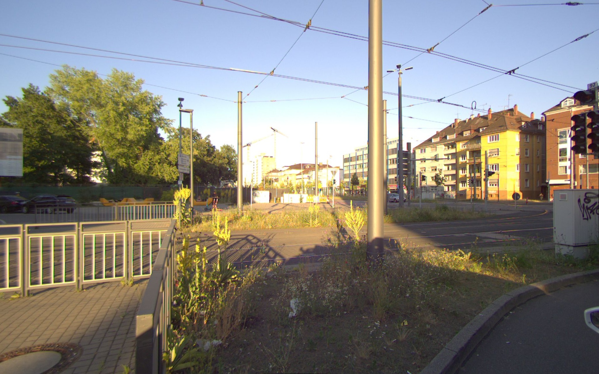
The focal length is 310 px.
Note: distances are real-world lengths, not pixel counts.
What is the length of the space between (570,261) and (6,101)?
216 feet

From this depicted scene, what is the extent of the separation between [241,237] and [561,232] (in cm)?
789

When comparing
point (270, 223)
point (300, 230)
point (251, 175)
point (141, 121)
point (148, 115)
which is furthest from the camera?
point (148, 115)

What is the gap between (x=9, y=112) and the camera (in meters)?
46.5

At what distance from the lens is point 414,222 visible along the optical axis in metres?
13.8

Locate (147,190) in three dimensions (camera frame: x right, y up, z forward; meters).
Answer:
(-22.30, -0.13, 44.34)

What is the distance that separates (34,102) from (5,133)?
1394 cm

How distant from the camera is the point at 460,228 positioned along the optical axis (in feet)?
38.2

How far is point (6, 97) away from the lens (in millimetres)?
46164

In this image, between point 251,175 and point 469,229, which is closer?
point 469,229

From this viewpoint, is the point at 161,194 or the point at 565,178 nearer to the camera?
the point at 161,194

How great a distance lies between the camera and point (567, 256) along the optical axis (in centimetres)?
588

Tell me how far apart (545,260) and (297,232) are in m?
6.69

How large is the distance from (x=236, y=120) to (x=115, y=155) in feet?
148

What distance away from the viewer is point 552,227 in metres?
6.37

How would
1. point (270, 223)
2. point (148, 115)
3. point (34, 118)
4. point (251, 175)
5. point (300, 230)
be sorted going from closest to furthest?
point (300, 230), point (270, 223), point (251, 175), point (34, 118), point (148, 115)

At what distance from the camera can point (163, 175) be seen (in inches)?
2222

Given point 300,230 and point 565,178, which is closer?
point 300,230

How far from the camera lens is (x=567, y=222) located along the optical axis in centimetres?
610

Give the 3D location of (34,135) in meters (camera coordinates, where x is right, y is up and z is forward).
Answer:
(-40.85, 7.87, 46.90)

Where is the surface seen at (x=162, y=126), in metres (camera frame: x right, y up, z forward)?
(-26.29, 11.40, 58.08)

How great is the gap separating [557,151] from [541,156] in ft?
48.3

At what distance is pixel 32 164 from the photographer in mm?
47754
